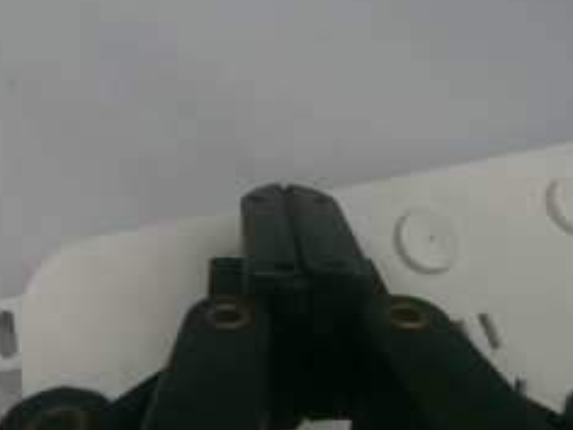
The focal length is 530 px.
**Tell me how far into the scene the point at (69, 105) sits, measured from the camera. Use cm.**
14.9 cm.

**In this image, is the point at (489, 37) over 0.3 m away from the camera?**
No.

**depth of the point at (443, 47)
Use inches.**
7.6 in.

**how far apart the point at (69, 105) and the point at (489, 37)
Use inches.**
6.0 in.

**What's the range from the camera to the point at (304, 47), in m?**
0.178 m.

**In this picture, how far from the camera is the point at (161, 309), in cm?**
10.6 cm.

